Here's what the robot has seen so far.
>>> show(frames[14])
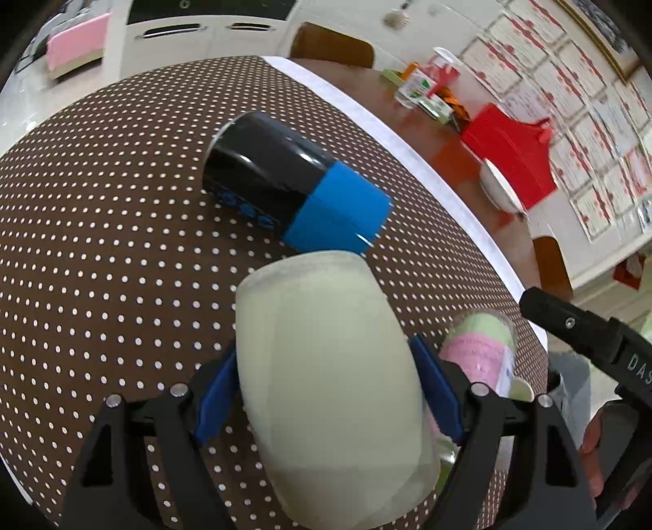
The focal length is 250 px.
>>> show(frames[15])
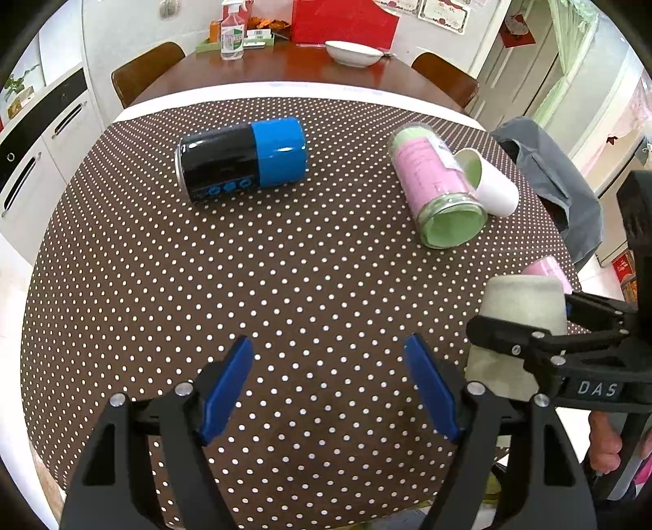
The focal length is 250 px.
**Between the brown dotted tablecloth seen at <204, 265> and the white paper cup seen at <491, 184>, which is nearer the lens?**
brown dotted tablecloth

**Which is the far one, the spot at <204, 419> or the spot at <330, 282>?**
spot at <330, 282>

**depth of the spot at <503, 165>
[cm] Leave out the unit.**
38.0

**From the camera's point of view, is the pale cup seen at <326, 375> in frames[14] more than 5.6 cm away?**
Yep

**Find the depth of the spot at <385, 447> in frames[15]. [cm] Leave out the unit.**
14.5

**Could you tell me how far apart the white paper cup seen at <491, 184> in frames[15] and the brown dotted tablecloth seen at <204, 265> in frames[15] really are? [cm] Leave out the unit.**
30.0

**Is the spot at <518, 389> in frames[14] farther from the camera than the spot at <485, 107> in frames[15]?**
Nope

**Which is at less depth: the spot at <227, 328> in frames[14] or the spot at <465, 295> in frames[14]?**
spot at <227, 328> in frames[14]

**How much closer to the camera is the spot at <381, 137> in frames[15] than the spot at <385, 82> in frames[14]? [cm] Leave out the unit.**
28.2

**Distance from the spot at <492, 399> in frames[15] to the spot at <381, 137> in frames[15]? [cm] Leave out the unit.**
35.1

